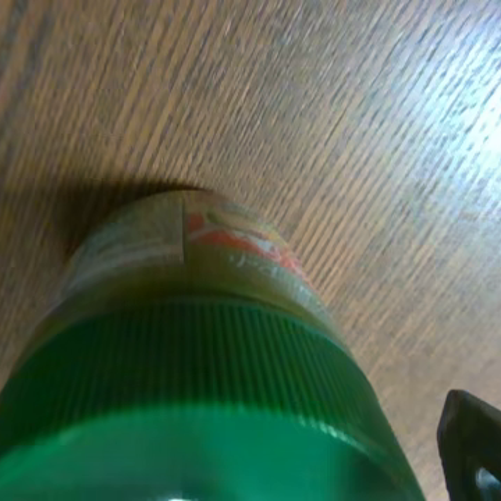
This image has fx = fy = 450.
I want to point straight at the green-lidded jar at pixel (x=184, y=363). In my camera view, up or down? up
